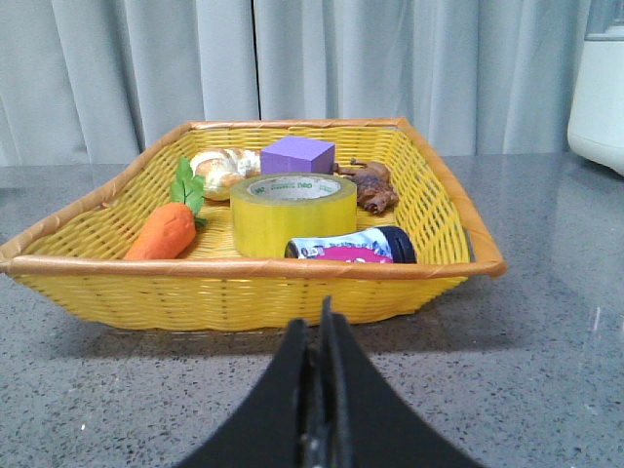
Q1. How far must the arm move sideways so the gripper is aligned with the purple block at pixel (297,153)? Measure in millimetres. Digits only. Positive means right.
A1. -17

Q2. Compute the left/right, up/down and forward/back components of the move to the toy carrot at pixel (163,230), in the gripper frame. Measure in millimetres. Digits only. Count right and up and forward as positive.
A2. -122, -71, 261

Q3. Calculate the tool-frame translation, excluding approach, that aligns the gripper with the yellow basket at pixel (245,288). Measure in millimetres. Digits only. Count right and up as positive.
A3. -39, -56

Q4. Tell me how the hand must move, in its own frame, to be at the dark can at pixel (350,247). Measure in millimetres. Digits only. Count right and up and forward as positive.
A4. 22, -51, 183

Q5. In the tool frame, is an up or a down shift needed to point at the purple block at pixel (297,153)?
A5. down

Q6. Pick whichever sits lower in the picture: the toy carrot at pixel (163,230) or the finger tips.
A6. the finger tips

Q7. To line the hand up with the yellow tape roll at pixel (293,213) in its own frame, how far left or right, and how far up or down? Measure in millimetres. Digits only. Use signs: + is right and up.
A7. -16, -52

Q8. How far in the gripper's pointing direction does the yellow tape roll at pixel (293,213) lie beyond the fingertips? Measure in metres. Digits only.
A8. 0.252

